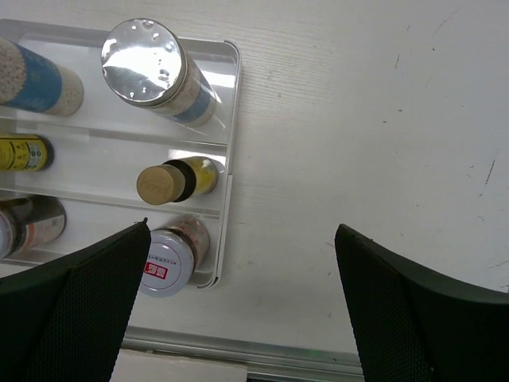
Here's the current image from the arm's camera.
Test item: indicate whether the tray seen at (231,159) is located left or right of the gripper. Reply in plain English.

Aligning the TCP with the tray seen at (231,159) requires a shift to the left.

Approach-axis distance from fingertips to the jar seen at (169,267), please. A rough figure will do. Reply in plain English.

Along where the gripper points, the separation between its tips and the jar seen at (169,267) is 0.05m.

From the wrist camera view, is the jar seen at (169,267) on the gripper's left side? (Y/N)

Y

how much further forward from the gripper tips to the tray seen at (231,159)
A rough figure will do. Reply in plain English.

The along-axis distance from the fingertips to the tray seen at (231,159) works out to 0.17m.

